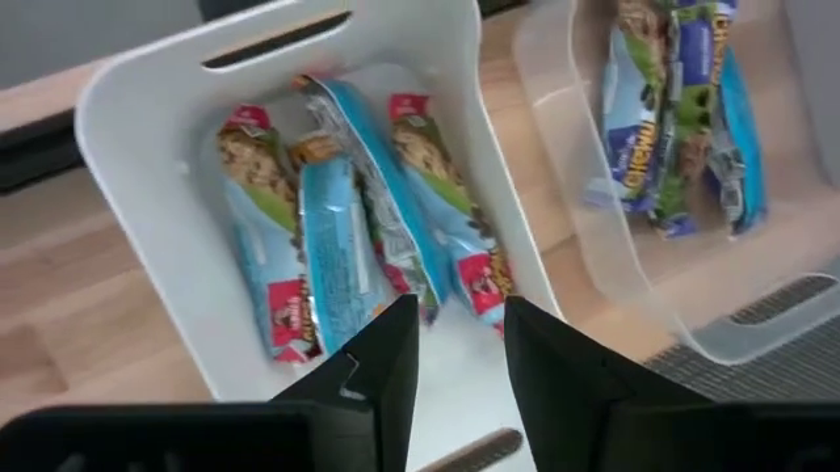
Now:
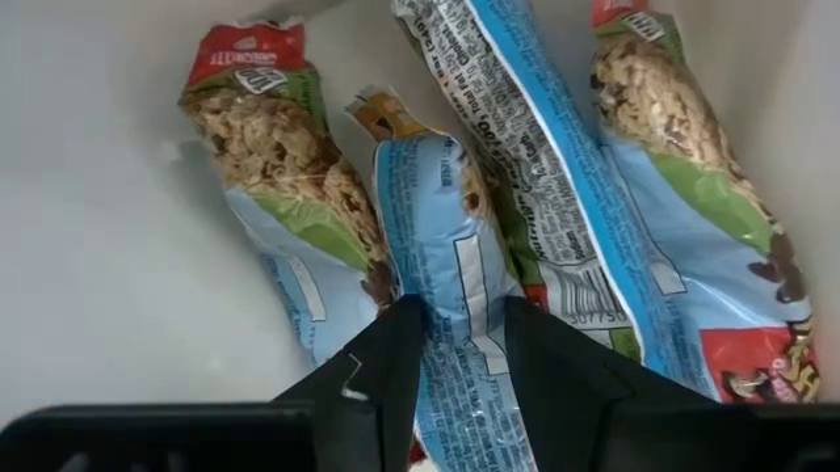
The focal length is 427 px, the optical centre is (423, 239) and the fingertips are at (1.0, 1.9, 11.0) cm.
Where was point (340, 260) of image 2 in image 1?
[280, 223]
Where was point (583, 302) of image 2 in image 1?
[399, 246]
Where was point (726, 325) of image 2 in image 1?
[465, 256]
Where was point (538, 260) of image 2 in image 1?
[378, 226]
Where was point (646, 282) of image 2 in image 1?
[429, 238]
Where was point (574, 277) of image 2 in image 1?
[393, 232]
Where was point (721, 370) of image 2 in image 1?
[467, 280]
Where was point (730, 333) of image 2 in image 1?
[467, 260]
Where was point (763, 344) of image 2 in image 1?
[480, 262]
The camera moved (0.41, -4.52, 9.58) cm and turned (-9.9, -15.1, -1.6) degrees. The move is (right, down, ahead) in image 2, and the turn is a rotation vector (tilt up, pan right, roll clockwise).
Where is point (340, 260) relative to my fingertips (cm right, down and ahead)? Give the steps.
Same point in image 1: (280, 223)
Lens distortion: small
Corrected for the turn = (280, 223) rotated by (9.9, 15.1, 1.6) degrees = (398, 148)
Disparity in y = 148 - 260 = -112 px
Pixels from centre = 148 - 239 = -91 px
Depth = (focal length * move down - pixels from centre * move ahead) / disparity = (427 * (-4.52) - (-91) * 9.58) / (-112) = (-1930.04 - (-871.78)) / (-112) = -1058.26 / (-112) = 9.4 cm
Right of the camera = (x - centre x) * depth / focal length = (340 - 423) * 9.4 / 427 = -1.8 cm
Down from the camera = (y - centre y) * depth / focal length = (260 - 239) * 9.4 / 427 = 0.5 cm
Offset = (right, down, depth) - fingertips = (-1.8, 0.5, 9.4) - (1.0, 1.9, 11.0) = (-2.8, -1.4, -1.6) cm
If I closed now, would that point be between the fingertips? no
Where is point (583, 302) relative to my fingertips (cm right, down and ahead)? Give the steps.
Same point in image 1: (399, 246)
Lens distortion: small
Corrected for the turn = (399, 246) rotated by (9.9, 15.1, 1.6) degrees = (514, 172)
Disparity in y = 172 - 302 = -130 px
Pixels from centre = 172 - 239 = -67 px
Depth = (focal length * move down - pixels from centre * move ahead) / disparity = (427 * (-4.52) - (-67) * 9.58) / (-130) = (-1930.04 - (-641.86)) / (-130) = -1288.18 / (-130) = 9.9 cm
Right of the camera = (x - centre x) * depth / focal length = (583 - 423) * 9.9 / 427 = 3.7 cm
Down from the camera = (y - centre y) * depth / focal length = (302 - 239) * 9.9 / 427 = 1.5 cm
Offset = (right, down, depth) - fingertips = (3.7, 1.5, 9.9) - (1.0, 1.9, 11.0) = (2.7, -0.4, -1.1) cm
If I closed now, would that point be between the fingertips? maybe
